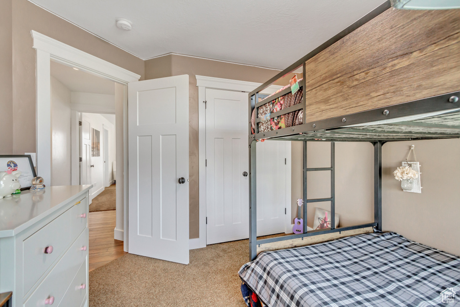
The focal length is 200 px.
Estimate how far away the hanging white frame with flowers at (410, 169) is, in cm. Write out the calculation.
Opposite edges: (412, 144), (415, 192)
Physical span: about 40.4 cm
Span in pixels = sqrt((415 - 412)^2 + (192 - 144)^2) = 48 px
Distance from the camera = focal length * physical span / span in pixels = 200 * 40.4 / 48 = 168.3 cm
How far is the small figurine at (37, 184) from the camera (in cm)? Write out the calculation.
Opposite edges: (30, 186), (45, 186)
Physical span: about 8.5 cm
Span in pixels = 45 - 30 = 15 px
Distance from the camera = focal length * physical span / span in pixels = 200 * 8.5 / 15 = 113.3 cm
